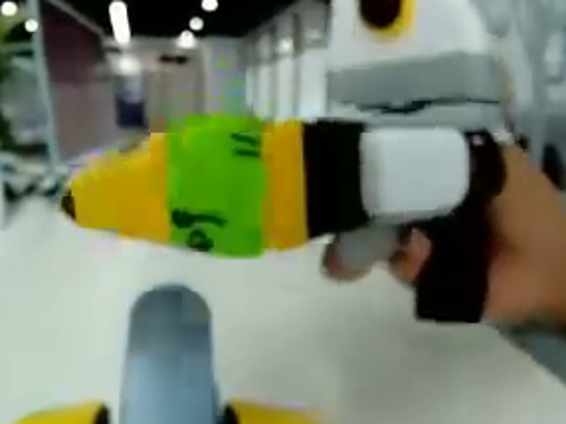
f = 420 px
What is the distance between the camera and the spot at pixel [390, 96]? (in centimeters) 16.3cm from the camera.
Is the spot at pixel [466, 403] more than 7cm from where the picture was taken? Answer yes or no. Yes
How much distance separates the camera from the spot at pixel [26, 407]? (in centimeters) About 12.0cm.
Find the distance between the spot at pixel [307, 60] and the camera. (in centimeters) 516.2cm or so.
